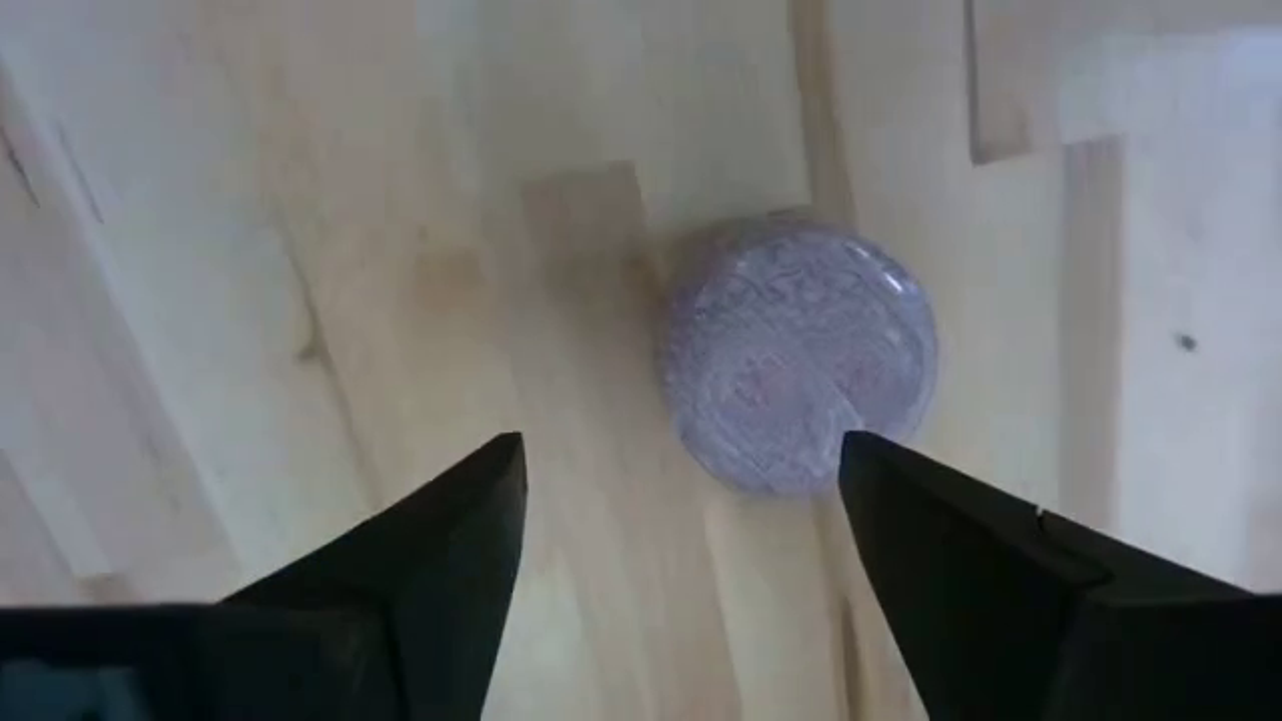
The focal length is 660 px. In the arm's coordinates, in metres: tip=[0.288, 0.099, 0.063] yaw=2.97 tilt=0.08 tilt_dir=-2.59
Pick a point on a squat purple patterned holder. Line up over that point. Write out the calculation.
Squat purple patterned holder: pixel (796, 359)
Going straight down, the gripper lands at: (675, 398)
Error right in the picture ≈ 0.026 m
Error up in the picture ≈ 0.009 m
Picture right, in the arm's axes = (cos(yaw), sin(yaw)) = (cos(2.97), sin(2.97)) = (-0.985, 0.171)
Picture up, in the arm's axes = (-sin(yaw), cos(yaw)) = (-0.171, -0.985)
Move = error right × picture right + error up × picture up = 0.026 × (-0.985, 0.171) + 0.009 × (-0.171, -0.985) = (-0.027, -0.004) m
Target = tip + move = (0.288, 0.099) + (-0.027, -0.004) = (0.261, 0.095) m
Length of the move = √((-0.027)² + (-0.004)²) = 0.027 m
Already lined up (within 0.02 m)? 0.027 ≥ 0.02, so no
